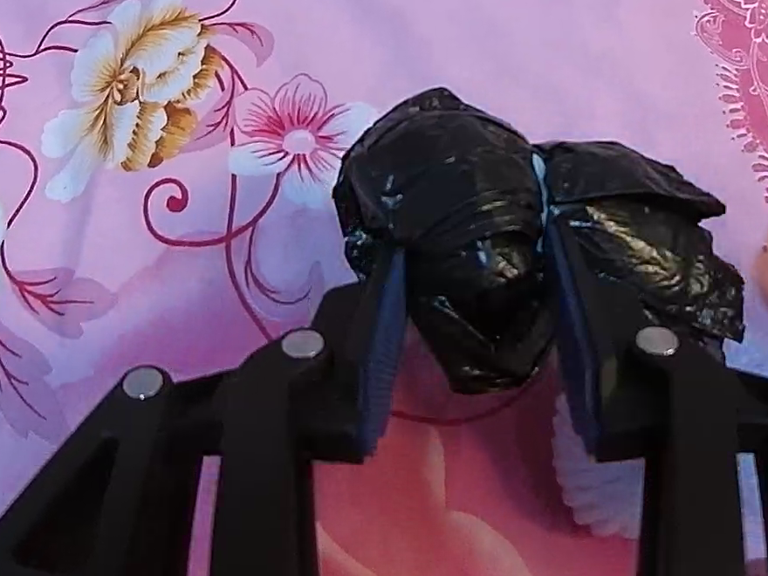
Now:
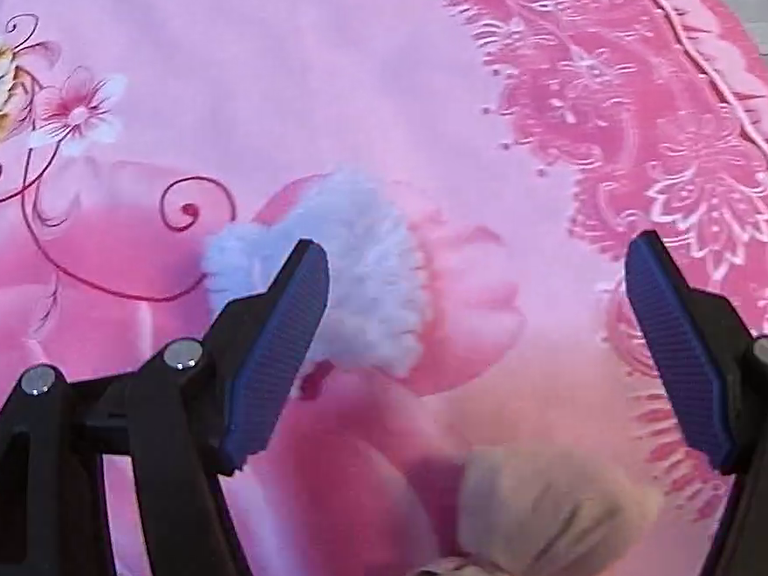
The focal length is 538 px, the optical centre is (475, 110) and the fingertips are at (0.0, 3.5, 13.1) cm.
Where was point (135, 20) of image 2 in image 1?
[384, 37]
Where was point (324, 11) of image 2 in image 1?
[622, 101]
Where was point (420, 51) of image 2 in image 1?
[714, 173]
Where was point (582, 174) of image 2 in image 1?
out of view
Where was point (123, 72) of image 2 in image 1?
[371, 103]
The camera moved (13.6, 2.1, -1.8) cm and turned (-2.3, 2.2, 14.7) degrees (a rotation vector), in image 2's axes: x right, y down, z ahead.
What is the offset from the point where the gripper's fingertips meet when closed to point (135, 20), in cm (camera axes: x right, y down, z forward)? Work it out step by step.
Same point in image 1: (384, 37)
Lens distortion: too large to triangulate
Depth by eye ≈ 26.1 cm
Right of the camera ≈ -19.5 cm
Down from the camera ≈ -5.2 cm
From the fingertips = (right, down, depth) − fingertips = (-19.5, -5.2, 26.1) − (0.0, 3.5, 13.1) = (-19.5, -8.7, 13.0) cm
Between the fingers? no
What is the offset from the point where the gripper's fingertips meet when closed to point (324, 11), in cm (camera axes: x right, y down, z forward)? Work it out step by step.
Same point in image 1: (622, 101)
Lens distortion: small
Without the rotation = (622, 101) rotated by (2.3, -2.2, -14.7) degrees = (591, 46)
Parallax in x = 591 − 324 = 267 px
Pixels from centre = 591 − 475 = 116 px
Depth = (focal length × move right − pixels from centre × move ahead) / parallax = (538 × 13.6 − 116 × (-1.8)) / 267 = (7316.8 − (-208.8)) / 267 = 7525.6 / 267 = 28.2 cm
Right of the camera ≈ -8.2 cm
Down from the camera ≈ -5.4 cm
From the fingertips = (right, down, depth) − fingertips = (-8.2, -5.4, 28.2) − (0.0, 3.5, 13.1) = (-8.2, -8.9, 15.1) cm
Between the fingers? no
